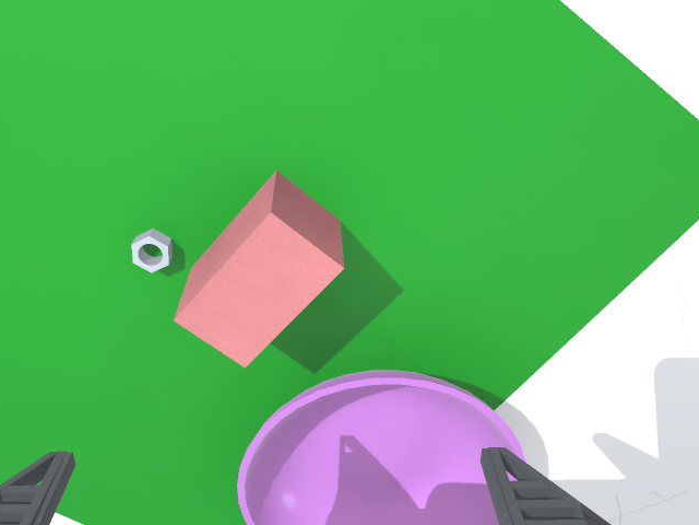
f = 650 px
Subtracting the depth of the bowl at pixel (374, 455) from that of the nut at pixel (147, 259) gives -0.049 m.
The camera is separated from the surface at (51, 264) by 0.237 m.
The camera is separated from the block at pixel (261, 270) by 0.202 m.
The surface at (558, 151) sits 0.227 m from the camera.
